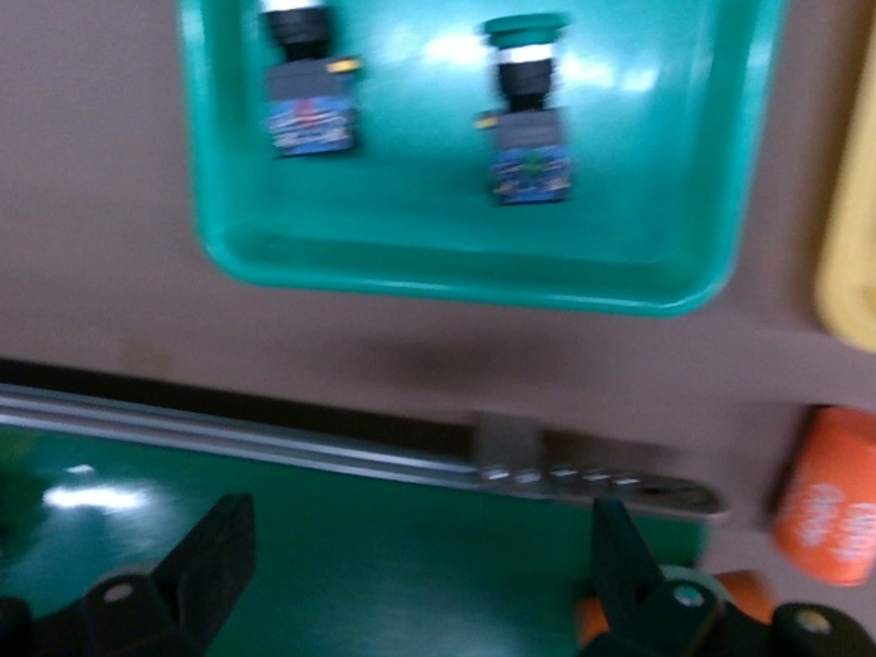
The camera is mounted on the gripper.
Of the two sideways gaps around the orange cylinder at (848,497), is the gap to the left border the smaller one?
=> No
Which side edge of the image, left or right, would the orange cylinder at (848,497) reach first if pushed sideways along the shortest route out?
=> Right
